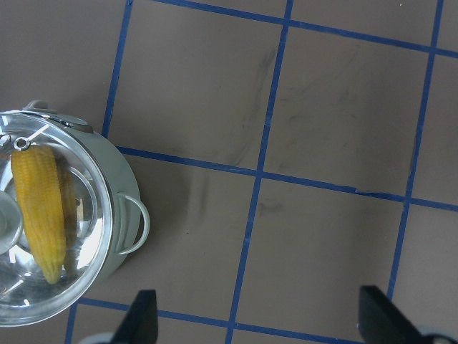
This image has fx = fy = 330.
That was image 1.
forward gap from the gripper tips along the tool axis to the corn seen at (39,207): 0.25 m
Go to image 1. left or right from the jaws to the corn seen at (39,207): left
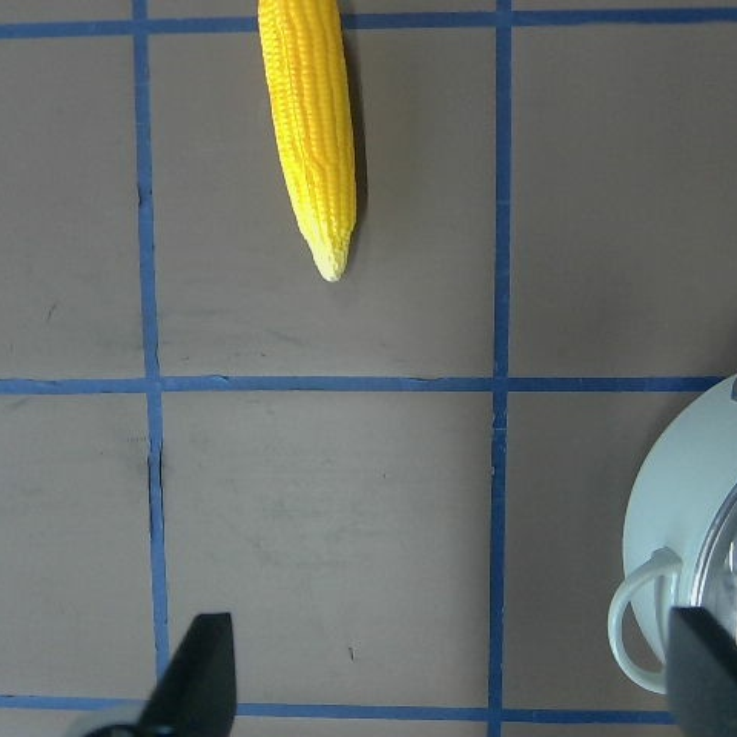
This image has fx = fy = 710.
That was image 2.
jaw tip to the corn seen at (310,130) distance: 0.34 m
